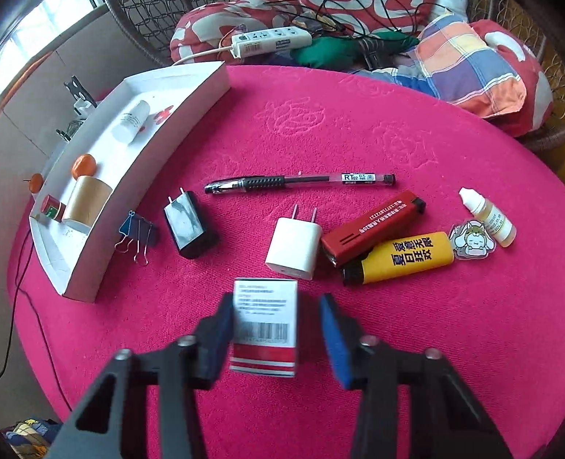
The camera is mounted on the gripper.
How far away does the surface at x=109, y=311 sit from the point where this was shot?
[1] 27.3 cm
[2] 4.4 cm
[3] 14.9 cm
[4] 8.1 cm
[3]
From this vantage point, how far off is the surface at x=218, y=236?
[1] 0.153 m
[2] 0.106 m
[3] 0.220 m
[1]
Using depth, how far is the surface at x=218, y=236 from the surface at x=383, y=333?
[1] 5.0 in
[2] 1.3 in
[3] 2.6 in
[1]
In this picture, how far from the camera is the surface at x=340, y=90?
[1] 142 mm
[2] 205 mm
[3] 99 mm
[2]
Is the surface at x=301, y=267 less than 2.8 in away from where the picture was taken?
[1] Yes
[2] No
[2]
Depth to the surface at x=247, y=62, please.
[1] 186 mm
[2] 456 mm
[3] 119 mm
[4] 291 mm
[4]
